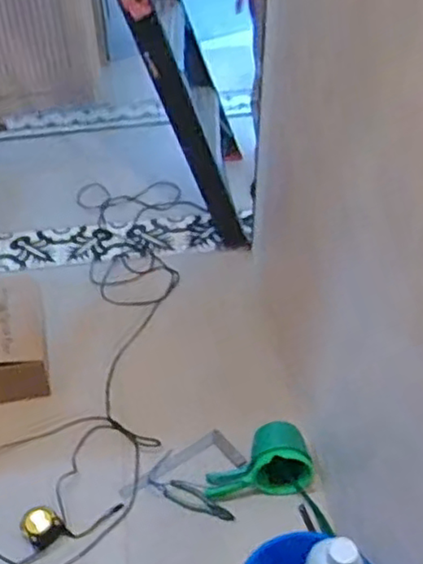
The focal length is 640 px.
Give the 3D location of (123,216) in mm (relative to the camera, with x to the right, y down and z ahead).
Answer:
(-320, -216, 2323)

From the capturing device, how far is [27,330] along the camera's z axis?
172.1 centimetres

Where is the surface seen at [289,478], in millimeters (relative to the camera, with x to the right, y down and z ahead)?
(179, 458, 1443)

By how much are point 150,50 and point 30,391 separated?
3.182 ft

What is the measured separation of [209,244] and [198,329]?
0.330 metres

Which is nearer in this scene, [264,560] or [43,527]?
[264,560]

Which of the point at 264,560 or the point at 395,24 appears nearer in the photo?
the point at 395,24

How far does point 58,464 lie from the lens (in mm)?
1514

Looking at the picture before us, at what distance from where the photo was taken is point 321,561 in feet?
3.380

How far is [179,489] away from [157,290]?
2.399 ft

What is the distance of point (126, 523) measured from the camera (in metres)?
1.412

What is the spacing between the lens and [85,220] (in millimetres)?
2302

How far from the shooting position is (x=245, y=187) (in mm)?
2301

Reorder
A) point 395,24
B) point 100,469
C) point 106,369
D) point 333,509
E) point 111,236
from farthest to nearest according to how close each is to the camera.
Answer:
point 111,236 → point 106,369 → point 100,469 → point 333,509 → point 395,24

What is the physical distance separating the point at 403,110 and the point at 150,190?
5.466ft

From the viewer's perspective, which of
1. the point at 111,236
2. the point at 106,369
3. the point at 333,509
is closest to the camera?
the point at 333,509

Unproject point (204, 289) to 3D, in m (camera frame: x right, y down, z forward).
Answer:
(-0.027, 0.034, 2.037)

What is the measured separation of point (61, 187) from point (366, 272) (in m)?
1.646

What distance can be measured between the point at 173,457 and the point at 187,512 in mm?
141

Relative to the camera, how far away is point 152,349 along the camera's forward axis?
1794 millimetres

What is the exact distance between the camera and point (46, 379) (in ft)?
5.448

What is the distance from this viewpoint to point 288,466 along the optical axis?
1438 mm

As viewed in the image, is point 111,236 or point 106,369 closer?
point 106,369
